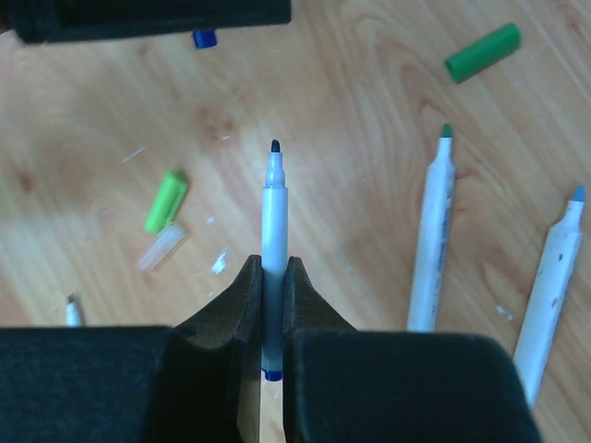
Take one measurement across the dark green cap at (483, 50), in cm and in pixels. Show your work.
Physical size ≈ 1.2 cm
Opposite edges: (478, 41), (491, 64)
Apparent size = √((491 − 478)² + (64 − 41)²) = 26 px
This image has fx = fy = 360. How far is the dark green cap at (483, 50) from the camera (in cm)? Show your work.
Depth = focal length × physical size / apparent size = 360 × 1.2 / 26 = 16.6 cm
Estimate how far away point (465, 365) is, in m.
0.032
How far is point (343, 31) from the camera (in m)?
0.188
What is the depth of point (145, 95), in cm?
23.1
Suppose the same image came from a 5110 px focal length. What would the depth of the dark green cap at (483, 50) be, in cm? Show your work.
Depth = focal length × physical size / apparent size = 5110 × 1.2 / 26 = 235.8 cm
